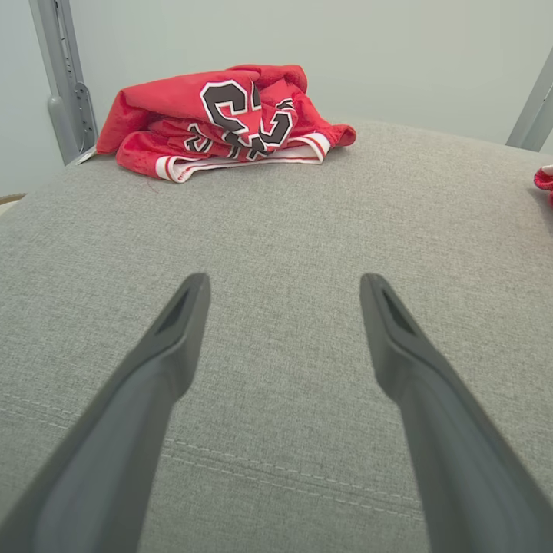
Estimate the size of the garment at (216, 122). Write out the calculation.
Physical size ≈ 21.7 cm
Edge pixels: (98, 139), (315, 109)
Size in the image = √((315 - 98)² + (139 - 109)²) = 219 px
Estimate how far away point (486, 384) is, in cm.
21.9
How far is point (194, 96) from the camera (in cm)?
31.7
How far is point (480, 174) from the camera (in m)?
0.393
